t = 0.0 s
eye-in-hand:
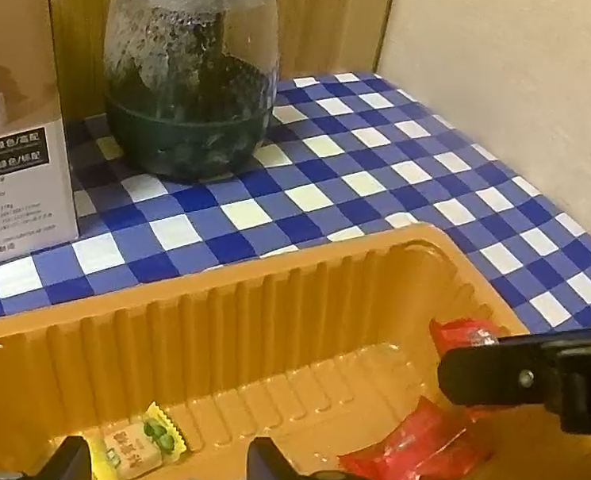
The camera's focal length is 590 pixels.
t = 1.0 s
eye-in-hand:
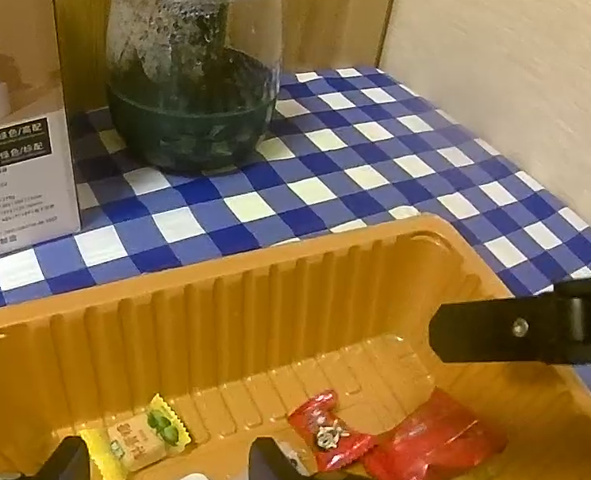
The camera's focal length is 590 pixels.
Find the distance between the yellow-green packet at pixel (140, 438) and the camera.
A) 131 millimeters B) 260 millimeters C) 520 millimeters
B)
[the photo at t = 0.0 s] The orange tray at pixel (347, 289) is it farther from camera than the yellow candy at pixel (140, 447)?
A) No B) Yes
B)
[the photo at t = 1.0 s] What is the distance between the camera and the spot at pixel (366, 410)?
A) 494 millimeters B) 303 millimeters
B)
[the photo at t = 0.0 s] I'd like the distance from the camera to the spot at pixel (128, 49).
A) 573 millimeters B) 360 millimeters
B)
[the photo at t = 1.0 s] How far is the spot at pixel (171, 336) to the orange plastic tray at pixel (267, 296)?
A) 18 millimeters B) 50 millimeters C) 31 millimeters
B)
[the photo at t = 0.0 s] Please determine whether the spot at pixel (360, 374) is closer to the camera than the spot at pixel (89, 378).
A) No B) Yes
A)
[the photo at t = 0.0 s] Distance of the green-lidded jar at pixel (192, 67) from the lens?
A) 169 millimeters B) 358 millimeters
B)
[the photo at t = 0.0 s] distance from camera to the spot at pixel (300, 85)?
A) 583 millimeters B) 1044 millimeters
A)
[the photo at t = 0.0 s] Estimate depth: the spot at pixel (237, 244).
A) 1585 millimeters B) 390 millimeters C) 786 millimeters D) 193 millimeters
B)
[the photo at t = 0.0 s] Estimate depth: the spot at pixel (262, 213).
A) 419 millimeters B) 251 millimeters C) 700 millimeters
A)
